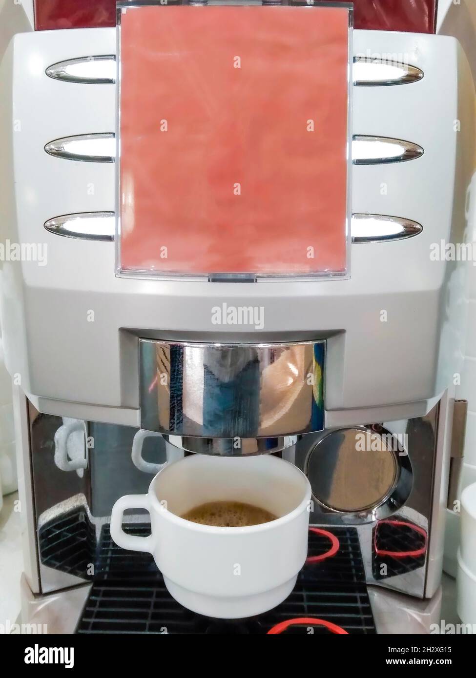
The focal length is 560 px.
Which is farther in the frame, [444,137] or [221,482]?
[221,482]

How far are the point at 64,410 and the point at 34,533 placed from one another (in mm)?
133

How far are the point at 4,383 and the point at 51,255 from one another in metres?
0.34

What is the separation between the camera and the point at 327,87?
30 cm

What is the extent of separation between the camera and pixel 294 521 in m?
0.35

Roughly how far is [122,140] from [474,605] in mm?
386

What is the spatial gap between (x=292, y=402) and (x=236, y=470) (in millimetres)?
152

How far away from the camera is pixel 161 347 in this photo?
11.8 inches

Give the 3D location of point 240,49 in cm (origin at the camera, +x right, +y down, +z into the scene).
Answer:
(0, -15, 29)

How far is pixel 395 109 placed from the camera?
0.30 metres

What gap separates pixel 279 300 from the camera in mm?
290

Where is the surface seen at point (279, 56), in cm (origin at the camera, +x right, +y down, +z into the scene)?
(2, -15, 29)

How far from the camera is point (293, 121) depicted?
291 millimetres

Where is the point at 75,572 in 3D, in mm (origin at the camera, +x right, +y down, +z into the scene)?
(-126, 181, 431)

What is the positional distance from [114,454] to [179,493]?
7cm

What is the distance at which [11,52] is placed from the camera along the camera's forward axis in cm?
31

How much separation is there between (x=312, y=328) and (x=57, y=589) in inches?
11.6

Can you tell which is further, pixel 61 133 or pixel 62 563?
pixel 62 563

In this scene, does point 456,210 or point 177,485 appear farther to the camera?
point 177,485

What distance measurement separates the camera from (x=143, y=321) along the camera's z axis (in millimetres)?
295

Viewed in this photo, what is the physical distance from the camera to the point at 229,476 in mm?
436
